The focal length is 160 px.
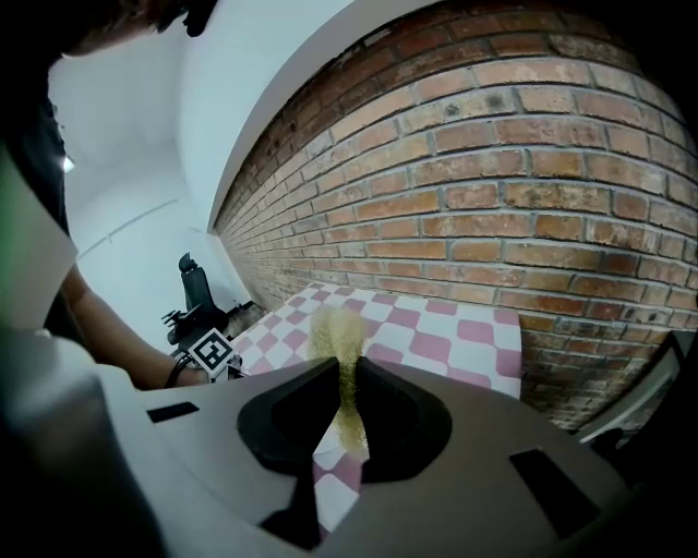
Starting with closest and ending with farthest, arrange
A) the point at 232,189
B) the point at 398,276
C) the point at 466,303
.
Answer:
the point at 466,303 → the point at 398,276 → the point at 232,189

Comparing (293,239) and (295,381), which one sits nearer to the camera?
(295,381)

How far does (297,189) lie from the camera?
571mm

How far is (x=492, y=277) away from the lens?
1.010 ft

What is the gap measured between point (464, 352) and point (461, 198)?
31.5 centimetres

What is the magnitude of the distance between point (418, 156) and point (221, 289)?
10.105ft

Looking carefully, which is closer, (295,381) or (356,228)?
(295,381)

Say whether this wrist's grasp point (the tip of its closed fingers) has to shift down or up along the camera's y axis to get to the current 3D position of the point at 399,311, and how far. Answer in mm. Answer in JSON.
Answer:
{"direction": "down", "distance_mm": 44}

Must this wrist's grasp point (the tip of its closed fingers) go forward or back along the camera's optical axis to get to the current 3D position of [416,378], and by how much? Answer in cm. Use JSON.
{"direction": "back", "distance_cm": 3.6}

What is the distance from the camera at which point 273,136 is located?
49.6cm

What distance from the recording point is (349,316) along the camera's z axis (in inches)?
4.40

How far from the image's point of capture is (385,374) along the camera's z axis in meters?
0.08

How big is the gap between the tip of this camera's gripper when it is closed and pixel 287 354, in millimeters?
394

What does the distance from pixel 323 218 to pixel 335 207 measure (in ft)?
0.25

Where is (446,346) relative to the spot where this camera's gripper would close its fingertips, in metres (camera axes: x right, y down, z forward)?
(0.219, 0.094, 0.200)

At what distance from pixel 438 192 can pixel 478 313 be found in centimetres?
30.5

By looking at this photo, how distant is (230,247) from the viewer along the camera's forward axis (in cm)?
188.5

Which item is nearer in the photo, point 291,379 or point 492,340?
point 291,379

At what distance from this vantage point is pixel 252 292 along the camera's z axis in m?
2.25

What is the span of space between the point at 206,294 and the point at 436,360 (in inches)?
74.49

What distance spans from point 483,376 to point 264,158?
101.4 centimetres

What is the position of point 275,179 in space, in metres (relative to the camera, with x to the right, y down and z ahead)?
(-0.314, -0.430, 0.623)

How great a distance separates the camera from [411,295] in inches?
19.30

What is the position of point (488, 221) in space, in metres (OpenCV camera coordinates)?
(0.287, -0.114, 0.267)

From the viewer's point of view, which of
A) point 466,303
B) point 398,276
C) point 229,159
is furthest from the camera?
point 229,159

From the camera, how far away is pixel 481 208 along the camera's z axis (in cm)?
26.4

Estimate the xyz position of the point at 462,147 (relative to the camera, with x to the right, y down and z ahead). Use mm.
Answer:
(220, -248, 226)
